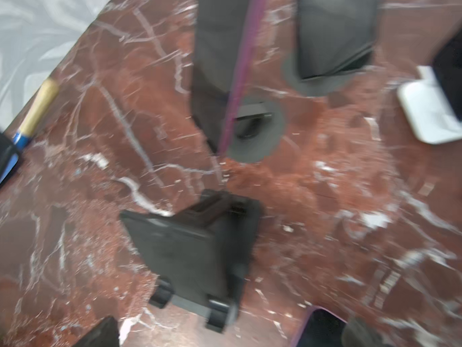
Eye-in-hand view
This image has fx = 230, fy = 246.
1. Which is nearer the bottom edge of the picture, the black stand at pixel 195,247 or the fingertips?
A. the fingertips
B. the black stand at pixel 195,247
A
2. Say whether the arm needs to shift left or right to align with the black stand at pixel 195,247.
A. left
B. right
A
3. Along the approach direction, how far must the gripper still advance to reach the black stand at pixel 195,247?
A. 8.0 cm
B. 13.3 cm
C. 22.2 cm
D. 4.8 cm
D
